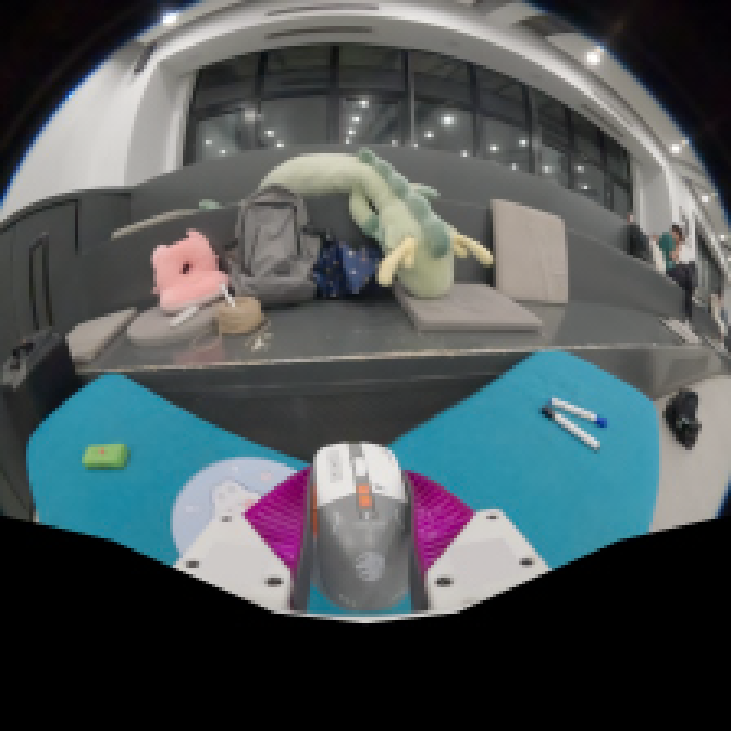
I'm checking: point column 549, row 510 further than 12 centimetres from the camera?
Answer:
Yes.
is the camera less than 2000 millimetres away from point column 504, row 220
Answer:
Yes.
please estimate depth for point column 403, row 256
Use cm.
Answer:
Somewhere near 78.9 centimetres.
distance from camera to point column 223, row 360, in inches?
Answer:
Around 25.1 inches.
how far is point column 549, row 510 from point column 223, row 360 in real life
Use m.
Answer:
I'd say 0.720 metres.
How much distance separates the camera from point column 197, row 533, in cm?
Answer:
Looks like 24.6 centimetres.
